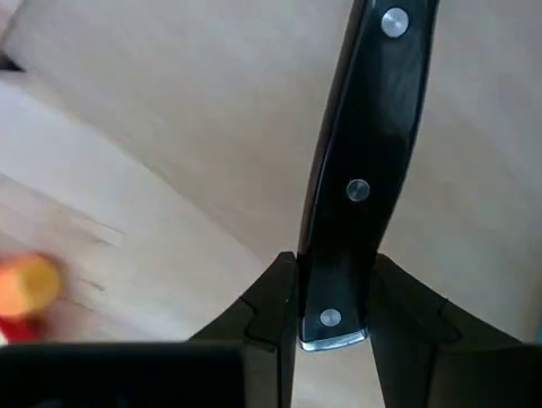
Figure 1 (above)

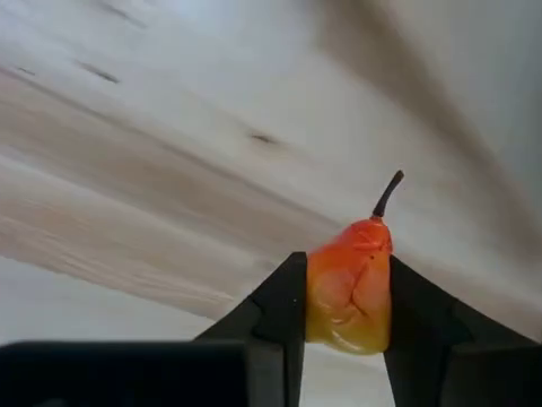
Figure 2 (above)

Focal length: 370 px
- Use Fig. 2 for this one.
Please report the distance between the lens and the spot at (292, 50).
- ~182 millimeters
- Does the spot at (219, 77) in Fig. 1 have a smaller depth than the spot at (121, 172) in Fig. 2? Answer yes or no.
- yes
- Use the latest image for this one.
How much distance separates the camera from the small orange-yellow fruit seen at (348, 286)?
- ~87 millimeters
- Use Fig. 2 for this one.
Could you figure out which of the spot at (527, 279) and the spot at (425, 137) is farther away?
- the spot at (527, 279)
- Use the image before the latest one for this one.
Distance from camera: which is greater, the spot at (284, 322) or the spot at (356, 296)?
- the spot at (356, 296)
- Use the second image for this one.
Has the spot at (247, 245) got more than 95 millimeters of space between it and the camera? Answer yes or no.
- yes
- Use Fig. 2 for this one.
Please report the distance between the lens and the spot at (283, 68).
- ~183 millimeters
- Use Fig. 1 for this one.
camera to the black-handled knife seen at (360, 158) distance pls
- ~82 millimeters
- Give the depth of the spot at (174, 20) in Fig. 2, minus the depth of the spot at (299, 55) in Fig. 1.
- 47 millimeters
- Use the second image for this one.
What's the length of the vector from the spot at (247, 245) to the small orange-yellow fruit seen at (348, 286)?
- ~121 millimeters
